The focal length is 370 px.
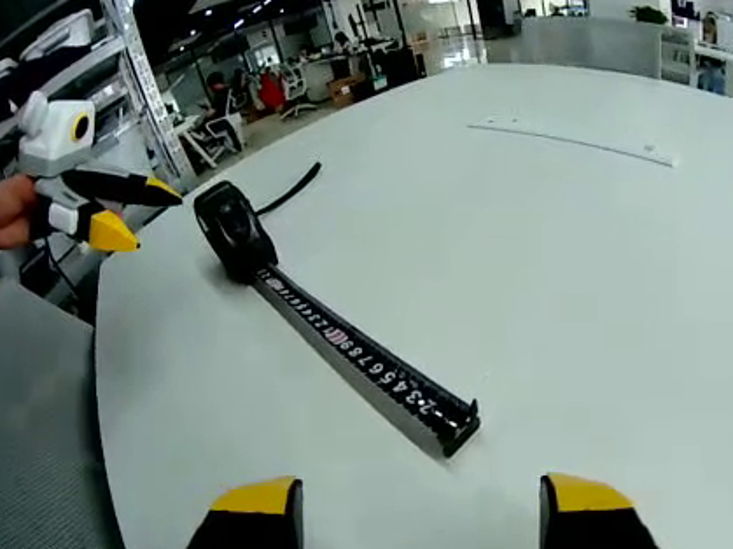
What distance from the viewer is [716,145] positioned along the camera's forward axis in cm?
30.7

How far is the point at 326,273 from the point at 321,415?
0.13m

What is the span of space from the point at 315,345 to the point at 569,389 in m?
0.16

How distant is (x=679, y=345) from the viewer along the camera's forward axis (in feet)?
0.49

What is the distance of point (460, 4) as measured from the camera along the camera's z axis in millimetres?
4614

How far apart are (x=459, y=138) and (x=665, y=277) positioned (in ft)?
1.13

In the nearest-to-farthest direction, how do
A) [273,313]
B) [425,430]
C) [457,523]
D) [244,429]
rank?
[457,523] < [425,430] < [244,429] < [273,313]

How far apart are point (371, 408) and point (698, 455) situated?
0.568 ft

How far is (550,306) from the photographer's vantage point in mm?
205

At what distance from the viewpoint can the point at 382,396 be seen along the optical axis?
0.19m

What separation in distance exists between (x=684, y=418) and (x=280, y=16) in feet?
22.56

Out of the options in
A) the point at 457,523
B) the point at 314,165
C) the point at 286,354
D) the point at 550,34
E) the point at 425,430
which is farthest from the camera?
the point at 550,34

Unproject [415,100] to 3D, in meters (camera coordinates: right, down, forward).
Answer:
(0.092, -0.374, 0.726)

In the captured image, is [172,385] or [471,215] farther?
[471,215]

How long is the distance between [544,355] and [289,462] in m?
0.15

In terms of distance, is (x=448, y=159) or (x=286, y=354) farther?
(x=448, y=159)

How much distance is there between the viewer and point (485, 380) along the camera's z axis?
0.18 metres

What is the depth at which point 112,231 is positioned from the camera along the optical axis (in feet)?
0.80

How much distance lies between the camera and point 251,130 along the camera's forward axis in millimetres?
4876

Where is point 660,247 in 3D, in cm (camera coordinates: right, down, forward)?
(21.4, -2.5, 21.0)

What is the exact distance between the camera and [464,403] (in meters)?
0.16

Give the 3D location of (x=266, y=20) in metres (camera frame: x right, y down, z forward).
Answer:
(-1.857, -4.287, 5.023)

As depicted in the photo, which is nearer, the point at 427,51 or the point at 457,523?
the point at 457,523
